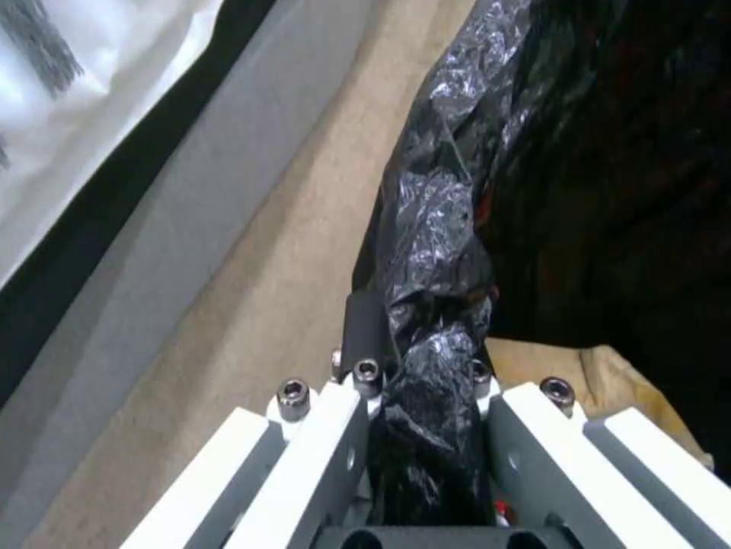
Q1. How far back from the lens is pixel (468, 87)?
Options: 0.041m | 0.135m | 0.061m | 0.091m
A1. 0.135m

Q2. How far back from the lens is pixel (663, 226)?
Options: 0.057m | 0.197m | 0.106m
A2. 0.197m

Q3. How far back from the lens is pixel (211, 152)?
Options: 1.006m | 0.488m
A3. 0.488m

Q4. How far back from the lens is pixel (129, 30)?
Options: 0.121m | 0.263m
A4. 0.263m

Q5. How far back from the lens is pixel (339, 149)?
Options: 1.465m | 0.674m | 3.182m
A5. 0.674m

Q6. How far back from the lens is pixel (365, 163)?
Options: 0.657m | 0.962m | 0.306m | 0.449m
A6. 0.657m

